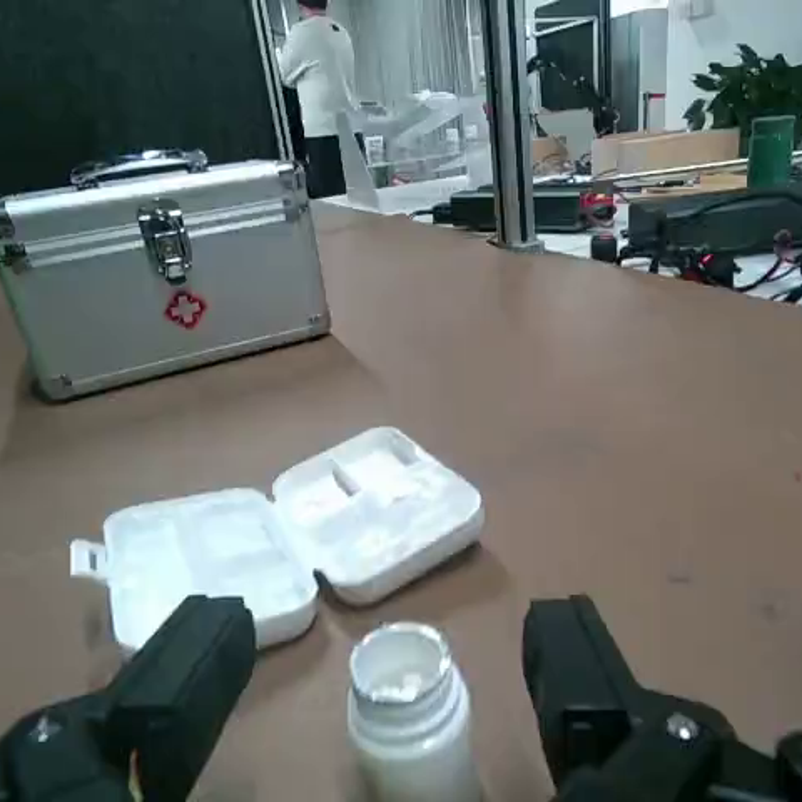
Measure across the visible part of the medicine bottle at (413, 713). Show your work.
True size ≈ 3.2 cm
Endpoints: (348, 722), (469, 707)
Apparent size = sqrt((469 - 348)^2 + (722 - 707)^2) = 122 px
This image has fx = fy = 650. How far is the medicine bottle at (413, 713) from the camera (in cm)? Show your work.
Depth = focal length * true size / apparent size = 650 * 3.2 / 122 = 17.0 cm
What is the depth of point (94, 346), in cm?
52.1
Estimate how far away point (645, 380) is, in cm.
44.1
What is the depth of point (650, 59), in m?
5.798
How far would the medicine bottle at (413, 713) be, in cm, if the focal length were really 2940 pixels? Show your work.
Depth = focal length * true size / apparent size = 2940 * 3.2 / 122 = 77.1 cm
